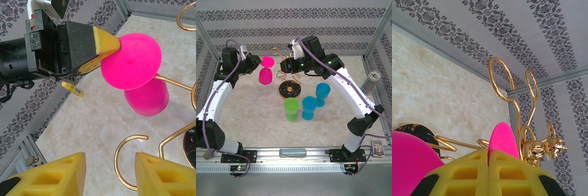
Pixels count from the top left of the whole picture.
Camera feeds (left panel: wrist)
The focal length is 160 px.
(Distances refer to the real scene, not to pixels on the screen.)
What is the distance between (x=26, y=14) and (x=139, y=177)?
614 mm

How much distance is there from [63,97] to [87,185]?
1.377 ft

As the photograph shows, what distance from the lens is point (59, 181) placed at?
2.85 inches

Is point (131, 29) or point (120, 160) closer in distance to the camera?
point (120, 160)

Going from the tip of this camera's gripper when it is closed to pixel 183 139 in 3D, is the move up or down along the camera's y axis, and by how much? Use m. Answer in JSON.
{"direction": "down", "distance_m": 0.066}

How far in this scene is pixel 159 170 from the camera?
6.8 centimetres

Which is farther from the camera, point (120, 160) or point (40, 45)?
point (120, 160)

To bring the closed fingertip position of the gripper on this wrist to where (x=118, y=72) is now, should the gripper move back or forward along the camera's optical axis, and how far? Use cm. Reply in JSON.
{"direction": "forward", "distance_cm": 10.8}

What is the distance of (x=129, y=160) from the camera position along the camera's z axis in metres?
0.454

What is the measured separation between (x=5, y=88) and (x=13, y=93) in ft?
0.111

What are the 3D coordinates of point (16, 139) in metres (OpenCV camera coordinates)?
(-0.360, 0.186, 0.732)

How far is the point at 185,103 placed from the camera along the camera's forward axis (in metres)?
0.433

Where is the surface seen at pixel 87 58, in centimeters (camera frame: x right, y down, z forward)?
(-1.2, -4.6, 19.0)

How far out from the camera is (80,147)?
0.568m

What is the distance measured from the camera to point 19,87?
63.8cm

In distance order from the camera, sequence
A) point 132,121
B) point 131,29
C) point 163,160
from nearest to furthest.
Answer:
point 163,160, point 132,121, point 131,29

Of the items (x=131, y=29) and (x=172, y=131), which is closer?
(x=172, y=131)

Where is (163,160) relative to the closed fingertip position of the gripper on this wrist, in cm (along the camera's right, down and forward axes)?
(2.5, -0.6, -1.7)

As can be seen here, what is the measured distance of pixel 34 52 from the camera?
172 mm

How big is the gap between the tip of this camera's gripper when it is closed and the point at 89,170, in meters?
0.464

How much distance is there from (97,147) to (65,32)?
415 millimetres

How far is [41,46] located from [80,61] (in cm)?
4.4

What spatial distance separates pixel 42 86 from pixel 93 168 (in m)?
0.395

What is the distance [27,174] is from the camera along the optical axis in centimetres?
6.8

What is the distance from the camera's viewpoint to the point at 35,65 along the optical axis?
172mm

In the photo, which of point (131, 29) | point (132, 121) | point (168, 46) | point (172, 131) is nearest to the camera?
point (172, 131)

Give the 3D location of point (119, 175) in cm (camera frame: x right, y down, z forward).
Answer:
(2.1, 7.5, 15.2)
